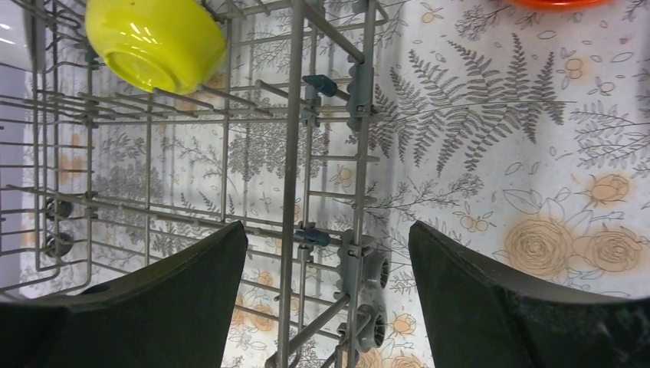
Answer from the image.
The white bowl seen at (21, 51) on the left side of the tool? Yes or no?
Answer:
Yes.
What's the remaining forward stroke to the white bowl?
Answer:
25.7 cm.
